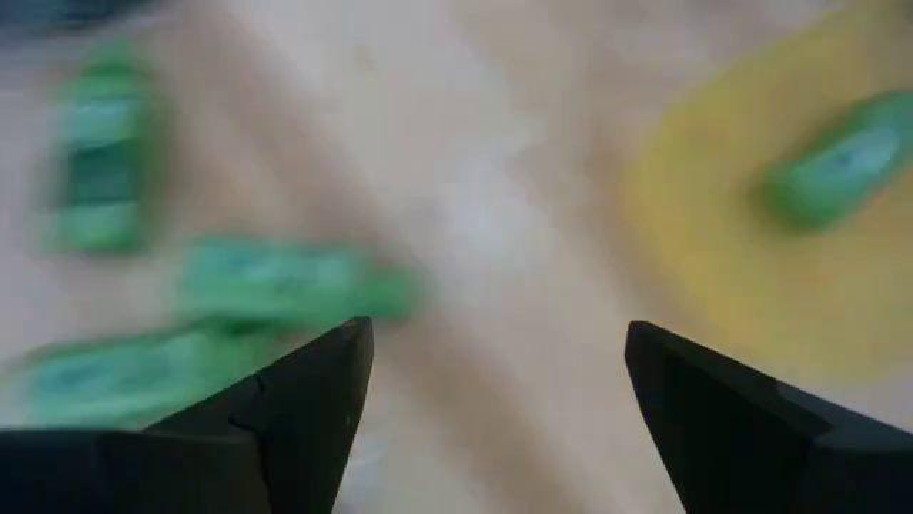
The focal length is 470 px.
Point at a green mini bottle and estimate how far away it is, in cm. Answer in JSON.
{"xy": [819, 184], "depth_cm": 21.1}
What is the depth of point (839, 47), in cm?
25.8
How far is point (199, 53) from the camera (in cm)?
23.8
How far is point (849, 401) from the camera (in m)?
0.23
